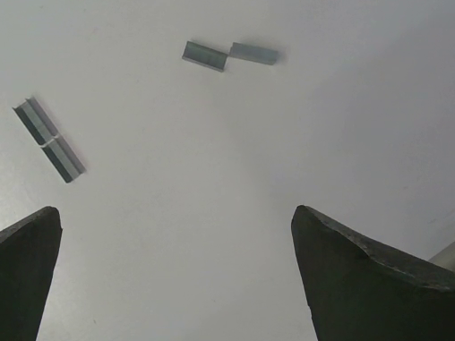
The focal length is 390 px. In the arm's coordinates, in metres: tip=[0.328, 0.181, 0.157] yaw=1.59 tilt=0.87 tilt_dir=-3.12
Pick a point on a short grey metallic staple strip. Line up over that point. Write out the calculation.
Short grey metallic staple strip: pixel (200, 55)
Spot straight below the gripper: (177, 188)
Offset right in the picture ≈ 0.017 m
Offset up in the picture ≈ 0.104 m
Picture right, in the arm's axes = (cos(yaw), sin(yaw)) = (cos(1.59), sin(1.59)) = (-0.019, 1.000)
Picture up, in the arm's axes = (-sin(yaw), cos(yaw)) = (-1.000, -0.019)
Move = offset right × picture right + offset up × picture up = 0.017 × (-0.019, 1.000) + 0.104 × (-1.000, -0.019) = (-0.104, 0.015) m
Target = tip + move = (0.328, 0.181) + (-0.104, 0.015) = (0.224, 0.196) m
Distance to move = √((-0.104)² + 0.015²) = 0.105 m
Already lined up (within 0.02 m)? 0.105 ≥ 0.02, so no
